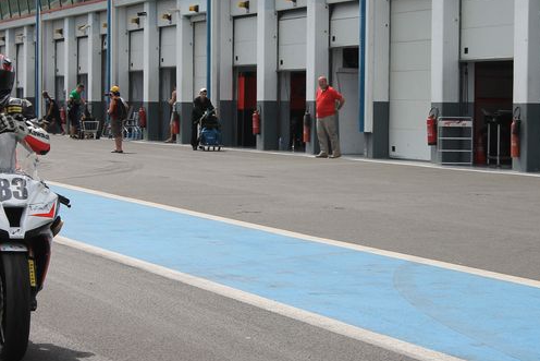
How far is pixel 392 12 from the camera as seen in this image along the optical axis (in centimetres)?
3027

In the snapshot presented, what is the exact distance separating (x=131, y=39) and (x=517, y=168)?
24073 millimetres

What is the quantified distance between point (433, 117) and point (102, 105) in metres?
22.6

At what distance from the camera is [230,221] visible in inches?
586

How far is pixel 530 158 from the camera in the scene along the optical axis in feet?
81.7

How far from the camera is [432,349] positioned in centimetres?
732

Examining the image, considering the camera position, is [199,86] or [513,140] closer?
[513,140]

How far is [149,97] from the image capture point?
144ft

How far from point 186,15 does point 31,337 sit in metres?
34.0

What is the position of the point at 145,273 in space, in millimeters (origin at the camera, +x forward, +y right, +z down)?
(10498, -1036, 769)

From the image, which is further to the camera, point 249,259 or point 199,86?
point 199,86

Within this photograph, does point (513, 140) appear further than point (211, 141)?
No

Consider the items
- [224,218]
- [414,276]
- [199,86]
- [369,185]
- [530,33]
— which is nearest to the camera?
[414,276]

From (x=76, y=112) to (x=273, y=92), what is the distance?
12.1m

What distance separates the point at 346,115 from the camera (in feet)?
109

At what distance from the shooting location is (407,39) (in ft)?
97.2

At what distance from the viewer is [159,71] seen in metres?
44.2

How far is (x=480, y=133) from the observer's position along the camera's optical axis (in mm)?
27900

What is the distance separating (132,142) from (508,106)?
17588 millimetres

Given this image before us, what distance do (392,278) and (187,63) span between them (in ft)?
102

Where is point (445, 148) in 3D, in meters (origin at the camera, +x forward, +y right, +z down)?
(27.53, 3.82, -0.69)

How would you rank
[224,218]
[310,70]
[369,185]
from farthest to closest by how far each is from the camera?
[310,70]
[369,185]
[224,218]

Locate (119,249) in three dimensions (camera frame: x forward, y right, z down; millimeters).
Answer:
(12301, -1469, 668)
